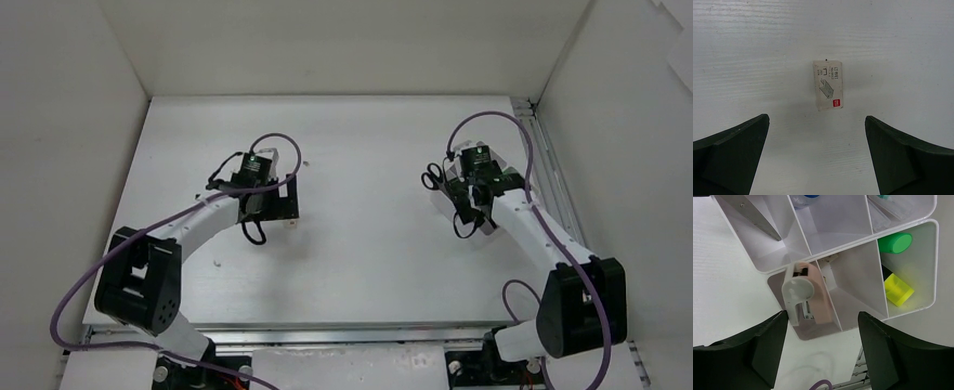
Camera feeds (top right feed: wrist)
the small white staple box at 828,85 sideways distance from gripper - Right 1.3 centimetres.
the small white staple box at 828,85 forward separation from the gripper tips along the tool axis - 4.2 centimetres.
